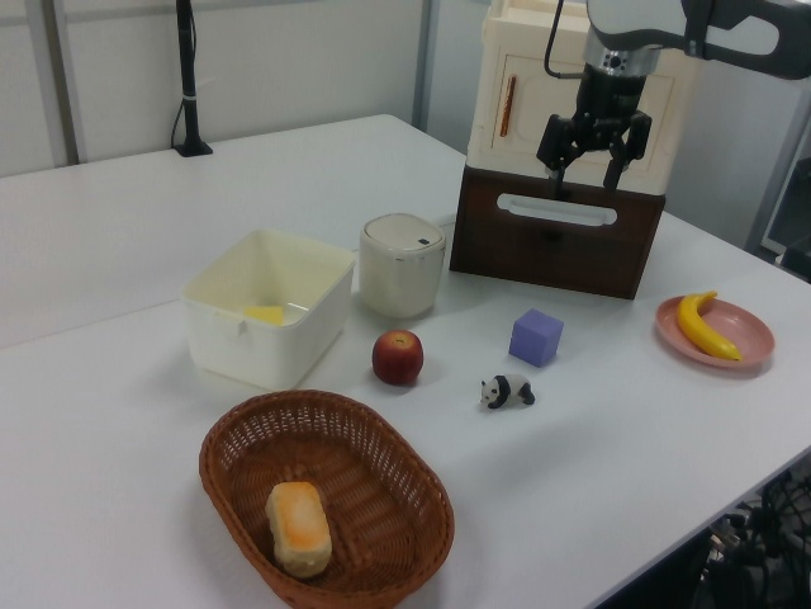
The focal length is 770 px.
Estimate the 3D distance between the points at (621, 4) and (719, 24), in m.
0.103
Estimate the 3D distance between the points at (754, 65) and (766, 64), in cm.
1.1
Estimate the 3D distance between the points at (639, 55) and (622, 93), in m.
0.048
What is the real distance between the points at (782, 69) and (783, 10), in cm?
4.6
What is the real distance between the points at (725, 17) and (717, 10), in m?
0.010
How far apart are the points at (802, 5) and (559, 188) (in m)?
0.400
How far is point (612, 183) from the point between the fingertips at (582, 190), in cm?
4.4
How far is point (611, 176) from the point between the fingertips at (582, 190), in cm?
4.6
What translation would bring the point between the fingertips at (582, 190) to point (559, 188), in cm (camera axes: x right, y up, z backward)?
-3.7, -0.2, 3.3
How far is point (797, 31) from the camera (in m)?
0.625
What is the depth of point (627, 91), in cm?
91.2
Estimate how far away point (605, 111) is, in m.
0.924
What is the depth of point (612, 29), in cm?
75.8
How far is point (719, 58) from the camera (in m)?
0.684
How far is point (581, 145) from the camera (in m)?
0.961
